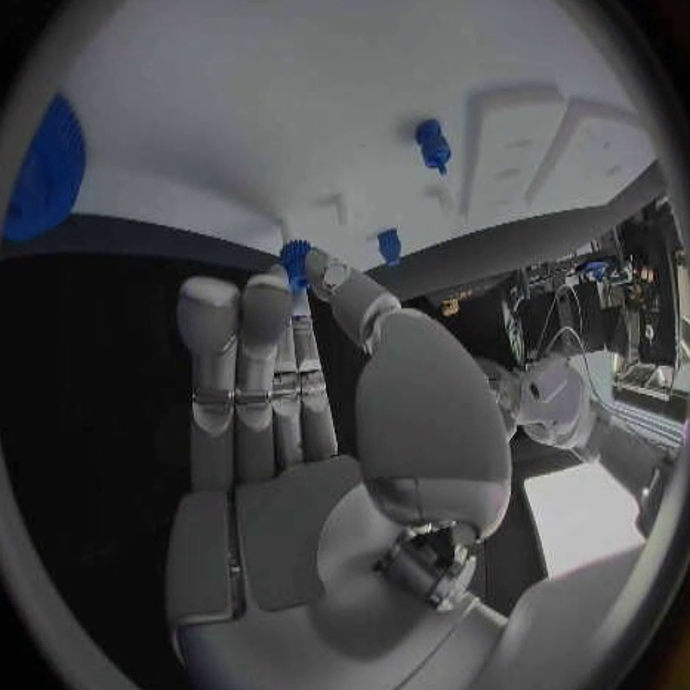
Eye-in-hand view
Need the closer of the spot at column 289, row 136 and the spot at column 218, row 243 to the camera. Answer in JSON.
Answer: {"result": "spot at column 289, row 136"}
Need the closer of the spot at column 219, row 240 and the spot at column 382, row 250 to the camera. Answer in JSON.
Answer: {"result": "spot at column 219, row 240"}
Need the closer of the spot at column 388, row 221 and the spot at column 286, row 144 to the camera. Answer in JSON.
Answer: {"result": "spot at column 286, row 144"}
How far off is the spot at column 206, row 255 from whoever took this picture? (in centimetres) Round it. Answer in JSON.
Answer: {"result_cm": 14}
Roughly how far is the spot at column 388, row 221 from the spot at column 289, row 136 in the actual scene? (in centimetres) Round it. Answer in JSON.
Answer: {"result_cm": 11}
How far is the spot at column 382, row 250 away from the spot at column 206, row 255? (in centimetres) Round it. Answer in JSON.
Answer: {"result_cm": 15}
